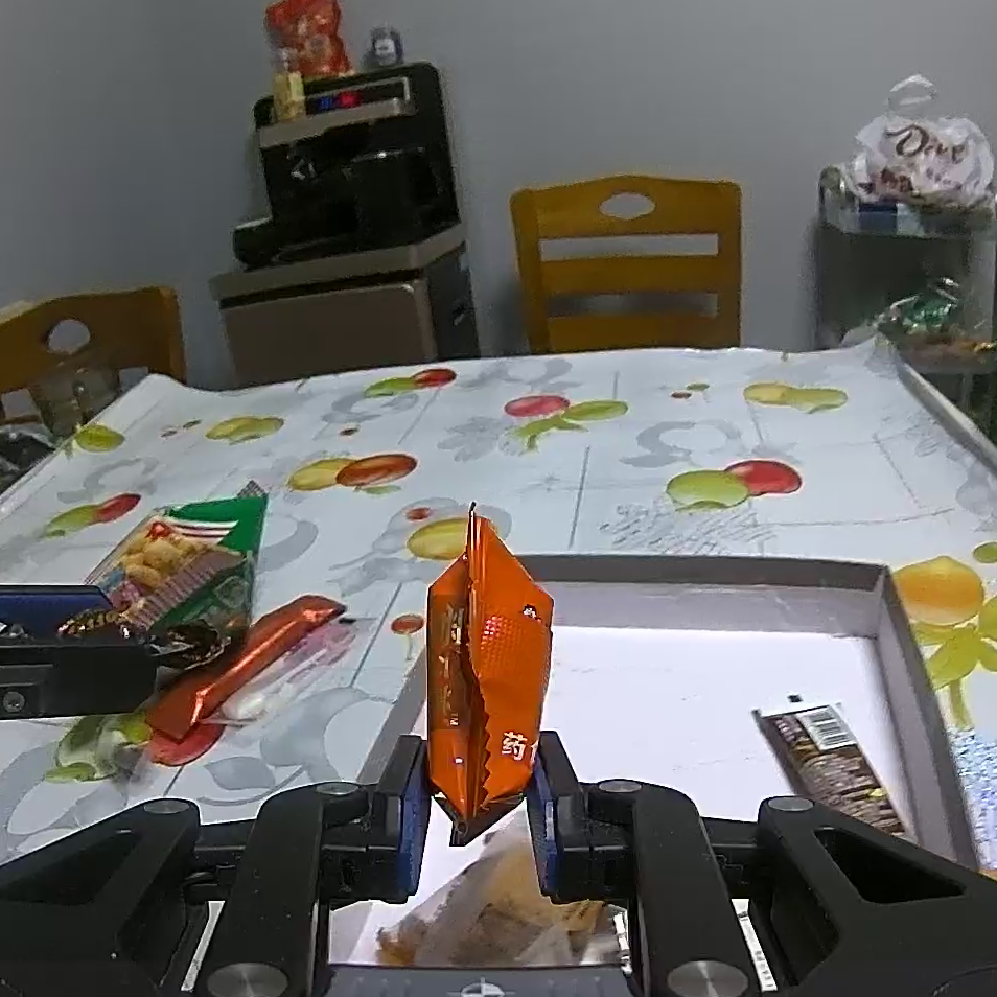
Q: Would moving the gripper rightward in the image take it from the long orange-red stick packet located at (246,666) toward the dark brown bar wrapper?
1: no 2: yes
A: 2
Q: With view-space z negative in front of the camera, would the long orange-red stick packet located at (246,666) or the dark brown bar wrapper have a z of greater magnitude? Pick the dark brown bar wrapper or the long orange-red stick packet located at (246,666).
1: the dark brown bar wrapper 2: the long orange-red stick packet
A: 2
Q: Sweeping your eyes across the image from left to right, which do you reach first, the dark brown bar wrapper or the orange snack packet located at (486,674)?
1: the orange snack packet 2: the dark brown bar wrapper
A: 1
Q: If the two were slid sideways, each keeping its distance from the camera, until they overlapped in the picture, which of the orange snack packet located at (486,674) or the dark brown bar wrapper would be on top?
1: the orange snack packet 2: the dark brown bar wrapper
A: 1
